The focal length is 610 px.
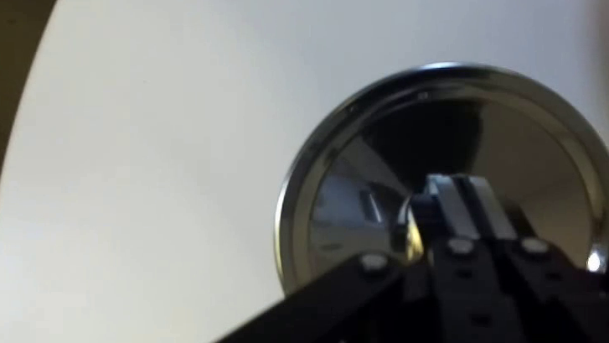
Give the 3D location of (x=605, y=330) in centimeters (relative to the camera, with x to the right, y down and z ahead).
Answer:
(4.7, 2.5, 9.4)

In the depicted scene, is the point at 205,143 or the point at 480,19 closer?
the point at 480,19

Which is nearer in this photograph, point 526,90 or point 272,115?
point 526,90

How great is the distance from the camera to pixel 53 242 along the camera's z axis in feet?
1.050

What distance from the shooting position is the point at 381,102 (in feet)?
0.602

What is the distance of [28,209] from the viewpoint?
1.055 feet

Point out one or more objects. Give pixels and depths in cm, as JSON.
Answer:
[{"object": "lid", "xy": [345, 211], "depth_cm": 18.9}]

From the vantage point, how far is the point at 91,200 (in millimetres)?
315

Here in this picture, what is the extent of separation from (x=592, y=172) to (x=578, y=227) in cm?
1.8

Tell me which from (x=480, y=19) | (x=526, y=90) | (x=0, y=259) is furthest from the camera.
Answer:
(x=0, y=259)

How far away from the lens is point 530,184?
0.184m

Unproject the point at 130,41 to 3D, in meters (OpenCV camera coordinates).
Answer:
(-0.085, -0.064, 0.307)

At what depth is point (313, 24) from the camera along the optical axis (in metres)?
0.291

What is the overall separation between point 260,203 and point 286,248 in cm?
11.0

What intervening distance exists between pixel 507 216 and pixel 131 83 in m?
0.218

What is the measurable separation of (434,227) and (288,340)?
0.061 m

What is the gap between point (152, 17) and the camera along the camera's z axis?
30.5 cm

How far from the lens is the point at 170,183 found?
1.009 feet
